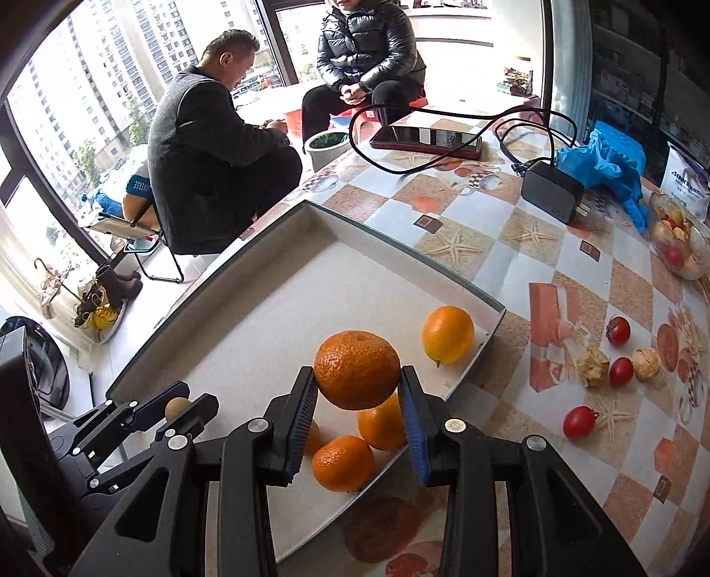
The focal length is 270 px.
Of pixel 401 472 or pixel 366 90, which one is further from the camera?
pixel 366 90

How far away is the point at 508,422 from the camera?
0.145 m

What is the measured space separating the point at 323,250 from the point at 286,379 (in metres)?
0.121

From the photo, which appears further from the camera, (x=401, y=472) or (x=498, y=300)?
(x=498, y=300)

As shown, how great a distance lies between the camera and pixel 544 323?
175 millimetres

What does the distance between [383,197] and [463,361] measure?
0.197 meters

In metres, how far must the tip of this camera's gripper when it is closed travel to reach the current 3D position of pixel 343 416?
0.050

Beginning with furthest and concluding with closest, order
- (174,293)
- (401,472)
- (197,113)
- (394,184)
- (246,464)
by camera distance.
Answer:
1. (174,293)
2. (197,113)
3. (394,184)
4. (401,472)
5. (246,464)

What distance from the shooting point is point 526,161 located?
0.975 ft

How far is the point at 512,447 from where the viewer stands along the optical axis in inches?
2.63

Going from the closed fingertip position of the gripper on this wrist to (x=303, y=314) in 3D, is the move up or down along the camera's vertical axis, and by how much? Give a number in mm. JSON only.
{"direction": "up", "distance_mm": 28}

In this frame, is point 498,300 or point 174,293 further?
point 174,293

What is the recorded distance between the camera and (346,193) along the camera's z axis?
11.76 inches

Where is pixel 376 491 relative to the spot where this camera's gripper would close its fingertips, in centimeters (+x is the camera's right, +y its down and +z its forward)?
(0.9, 7.6, 0.8)

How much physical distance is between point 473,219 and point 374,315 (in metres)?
0.143

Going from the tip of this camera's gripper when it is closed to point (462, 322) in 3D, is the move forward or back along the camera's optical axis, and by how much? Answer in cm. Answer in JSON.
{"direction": "forward", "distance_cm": 2.8}

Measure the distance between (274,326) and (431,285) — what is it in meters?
0.124

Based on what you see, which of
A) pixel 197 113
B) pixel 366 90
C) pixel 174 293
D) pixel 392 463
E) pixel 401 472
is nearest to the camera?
pixel 392 463

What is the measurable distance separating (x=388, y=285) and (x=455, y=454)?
0.159 m

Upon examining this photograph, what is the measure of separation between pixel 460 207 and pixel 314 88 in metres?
1.281

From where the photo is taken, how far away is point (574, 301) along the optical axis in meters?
0.178

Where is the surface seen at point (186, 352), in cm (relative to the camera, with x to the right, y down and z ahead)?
(-15.1, 4.3, 20.4)

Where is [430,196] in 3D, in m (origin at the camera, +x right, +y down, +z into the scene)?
(0.078, -0.115, 0.274)

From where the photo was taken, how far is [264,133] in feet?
2.129

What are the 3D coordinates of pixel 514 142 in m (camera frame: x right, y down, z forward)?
(0.253, -0.260, 0.335)

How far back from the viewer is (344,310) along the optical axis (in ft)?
0.686

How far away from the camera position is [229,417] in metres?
0.168
